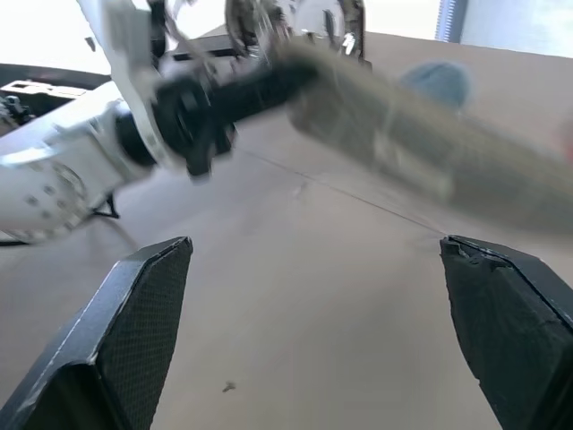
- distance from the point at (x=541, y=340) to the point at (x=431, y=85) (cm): 42
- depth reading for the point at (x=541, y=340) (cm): 6
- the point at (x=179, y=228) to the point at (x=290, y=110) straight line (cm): 18
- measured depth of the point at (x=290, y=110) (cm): 25
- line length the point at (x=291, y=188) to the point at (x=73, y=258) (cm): 23
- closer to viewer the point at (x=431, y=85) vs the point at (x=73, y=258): point at (x=73, y=258)
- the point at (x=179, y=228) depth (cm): 36
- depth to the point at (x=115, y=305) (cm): 6
